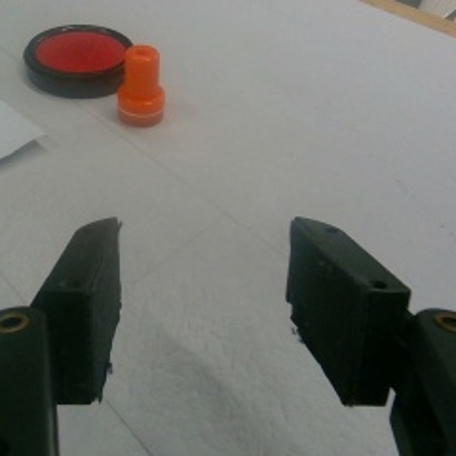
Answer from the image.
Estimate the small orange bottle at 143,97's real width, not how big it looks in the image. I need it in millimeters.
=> 20 millimeters
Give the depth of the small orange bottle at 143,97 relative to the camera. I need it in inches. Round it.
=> 9 inches
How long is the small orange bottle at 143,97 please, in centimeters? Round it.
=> 4 centimeters
